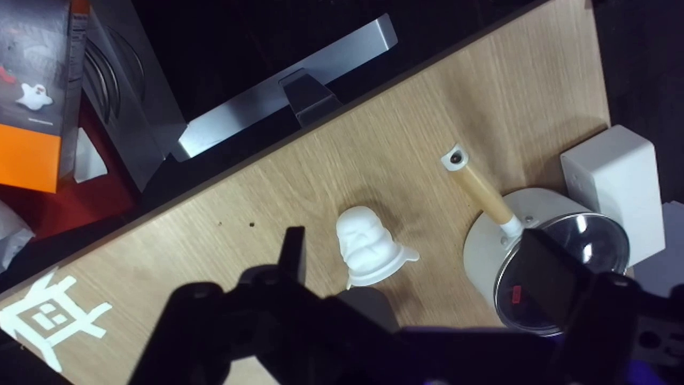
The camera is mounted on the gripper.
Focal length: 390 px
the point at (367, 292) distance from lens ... 0.503 meters.
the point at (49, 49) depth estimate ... 0.498 meters.
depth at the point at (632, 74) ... 1.366 meters.
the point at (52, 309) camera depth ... 0.451 meters.
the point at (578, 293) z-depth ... 0.121 meters.
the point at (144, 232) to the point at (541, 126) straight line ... 0.470 meters.
